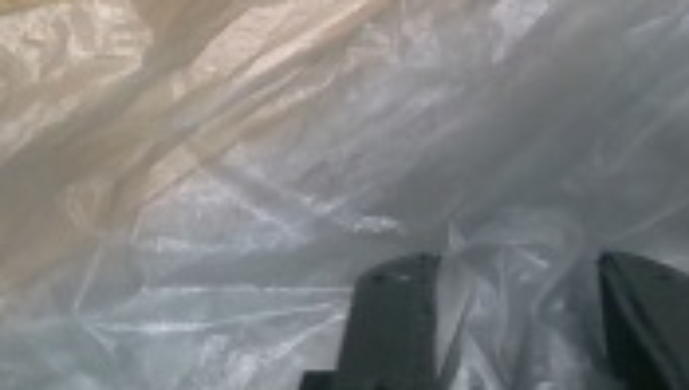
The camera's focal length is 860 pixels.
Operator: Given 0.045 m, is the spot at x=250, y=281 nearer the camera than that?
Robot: No
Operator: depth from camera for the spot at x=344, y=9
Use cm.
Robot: Roughly 15.0 cm
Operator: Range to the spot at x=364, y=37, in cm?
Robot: Roughly 14.2 cm
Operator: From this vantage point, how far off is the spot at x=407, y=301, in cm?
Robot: Roughly 8.7 cm
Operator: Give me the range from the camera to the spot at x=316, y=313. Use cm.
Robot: Roughly 10.4 cm
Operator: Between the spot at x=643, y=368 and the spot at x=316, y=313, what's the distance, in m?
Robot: Roughly 0.042 m
